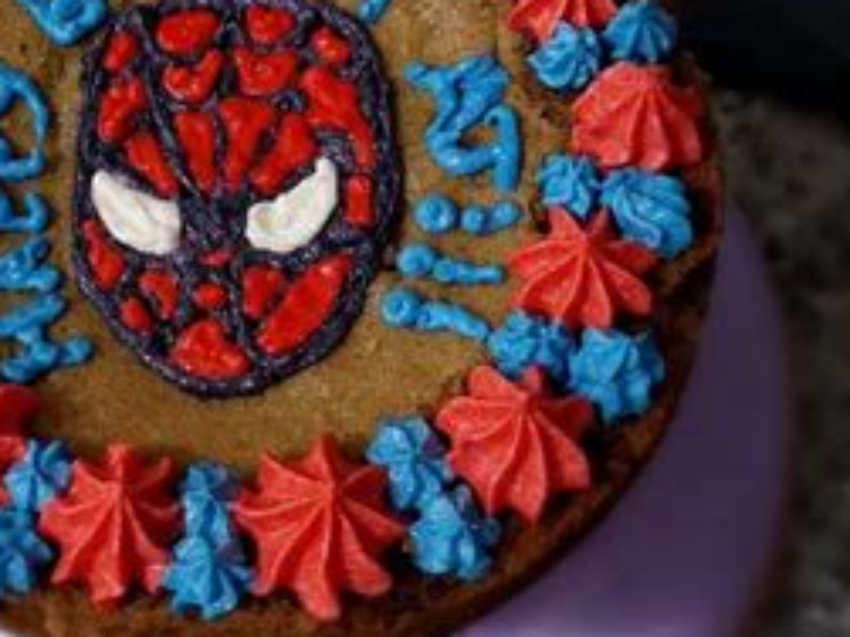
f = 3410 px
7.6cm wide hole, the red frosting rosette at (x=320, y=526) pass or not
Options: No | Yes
Yes
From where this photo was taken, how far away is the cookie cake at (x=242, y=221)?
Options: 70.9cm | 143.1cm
70.9cm
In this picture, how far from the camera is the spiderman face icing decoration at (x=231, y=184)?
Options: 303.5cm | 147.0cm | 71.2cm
71.2cm
